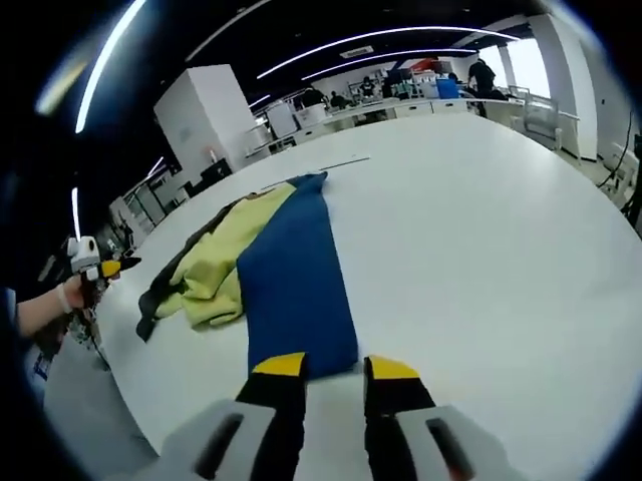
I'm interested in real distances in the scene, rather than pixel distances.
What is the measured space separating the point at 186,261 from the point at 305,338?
226mm

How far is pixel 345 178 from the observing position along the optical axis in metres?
0.36

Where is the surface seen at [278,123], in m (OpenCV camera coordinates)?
(-0.634, -1.566, 2.053)

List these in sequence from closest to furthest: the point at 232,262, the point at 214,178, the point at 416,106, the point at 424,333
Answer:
the point at 424,333
the point at 232,262
the point at 416,106
the point at 214,178

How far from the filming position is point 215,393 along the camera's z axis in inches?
5.12

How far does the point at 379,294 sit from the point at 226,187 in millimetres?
935

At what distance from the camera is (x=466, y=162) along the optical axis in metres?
0.27

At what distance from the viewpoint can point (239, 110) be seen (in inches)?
95.21

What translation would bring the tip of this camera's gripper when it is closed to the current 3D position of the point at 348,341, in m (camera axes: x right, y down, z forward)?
(-0.001, -0.001, 0.003)

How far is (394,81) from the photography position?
3836 millimetres

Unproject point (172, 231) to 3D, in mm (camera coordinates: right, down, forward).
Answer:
(-684, -110, 708)

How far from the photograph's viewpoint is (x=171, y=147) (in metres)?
2.26

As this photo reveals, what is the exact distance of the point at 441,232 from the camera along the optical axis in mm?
180

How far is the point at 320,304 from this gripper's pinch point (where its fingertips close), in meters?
0.04

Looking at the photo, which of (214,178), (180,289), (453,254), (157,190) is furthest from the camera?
(157,190)

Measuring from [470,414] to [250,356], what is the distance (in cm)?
15.9

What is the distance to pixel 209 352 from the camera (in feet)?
0.55

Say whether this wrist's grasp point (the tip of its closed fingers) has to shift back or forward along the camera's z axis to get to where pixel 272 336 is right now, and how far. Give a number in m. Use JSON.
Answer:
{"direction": "forward", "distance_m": 0.026}

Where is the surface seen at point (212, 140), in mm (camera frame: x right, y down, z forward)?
(-1611, -1568, 2177)

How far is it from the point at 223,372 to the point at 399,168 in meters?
0.37

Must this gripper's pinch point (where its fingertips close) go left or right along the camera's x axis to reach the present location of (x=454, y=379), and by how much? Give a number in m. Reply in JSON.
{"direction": "right", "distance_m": 0.057}

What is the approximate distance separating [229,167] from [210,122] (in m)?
0.72

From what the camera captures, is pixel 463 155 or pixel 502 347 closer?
pixel 502 347

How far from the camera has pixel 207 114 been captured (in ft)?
6.30

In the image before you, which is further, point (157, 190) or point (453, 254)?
point (157, 190)

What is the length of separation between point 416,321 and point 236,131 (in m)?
3.28

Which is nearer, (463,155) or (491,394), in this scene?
(491,394)
